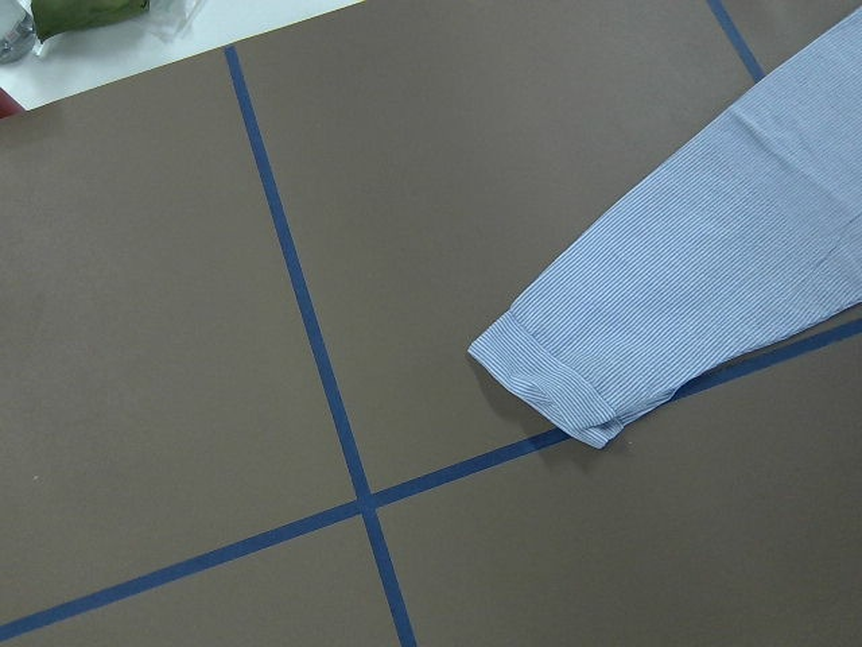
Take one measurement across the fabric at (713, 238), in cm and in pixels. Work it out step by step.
Physical span ≈ 15.7 cm
Edge pixels: (655, 170), (794, 333)
Span in pixels = sqrt((794 - 655)^2 + (333 - 170)^2) = 214 px
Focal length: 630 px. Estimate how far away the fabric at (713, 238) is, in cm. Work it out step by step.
Distance from the camera = focal length * physical span / span in pixels = 630 * 15.7 / 214 = 46.2 cm
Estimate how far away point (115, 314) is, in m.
0.475
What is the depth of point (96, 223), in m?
0.496
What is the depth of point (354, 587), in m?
0.416
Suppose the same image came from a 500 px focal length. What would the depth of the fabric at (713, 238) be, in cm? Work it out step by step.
Distance from the camera = focal length * physical span / span in pixels = 500 * 15.7 / 214 = 36.7 cm
